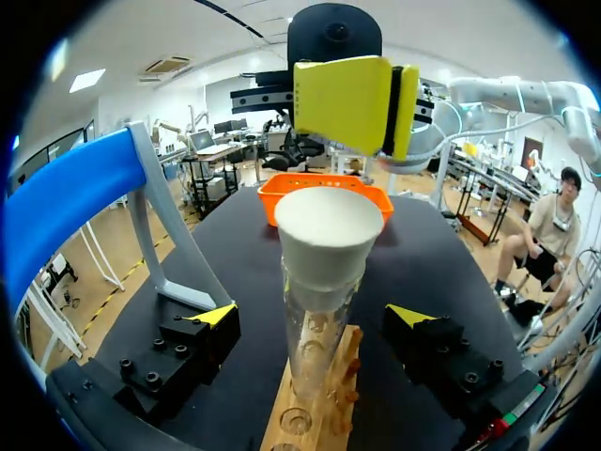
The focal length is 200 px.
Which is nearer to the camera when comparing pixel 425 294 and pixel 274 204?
pixel 425 294

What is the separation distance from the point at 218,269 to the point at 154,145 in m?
2.814

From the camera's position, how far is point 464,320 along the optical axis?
225 millimetres

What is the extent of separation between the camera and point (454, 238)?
423 mm

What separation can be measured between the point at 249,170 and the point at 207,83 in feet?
12.116

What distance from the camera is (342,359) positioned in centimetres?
18.8

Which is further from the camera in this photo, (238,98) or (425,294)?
(425,294)

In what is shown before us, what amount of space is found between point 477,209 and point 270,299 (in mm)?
3536

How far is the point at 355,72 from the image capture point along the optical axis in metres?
0.071

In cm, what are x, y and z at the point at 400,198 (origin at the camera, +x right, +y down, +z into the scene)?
(30.5, -12.1, 61.7)

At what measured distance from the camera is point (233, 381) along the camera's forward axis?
0.174m

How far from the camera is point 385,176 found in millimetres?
3508

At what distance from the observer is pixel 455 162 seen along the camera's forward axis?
1939 mm

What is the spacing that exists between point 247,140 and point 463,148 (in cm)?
470.5

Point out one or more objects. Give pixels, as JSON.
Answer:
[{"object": "rack", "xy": [324, 405]}]

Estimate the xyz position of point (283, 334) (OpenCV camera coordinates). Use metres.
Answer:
(-0.035, 0.131, 0.236)

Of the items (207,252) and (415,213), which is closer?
(207,252)

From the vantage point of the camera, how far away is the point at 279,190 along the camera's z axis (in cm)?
53.4
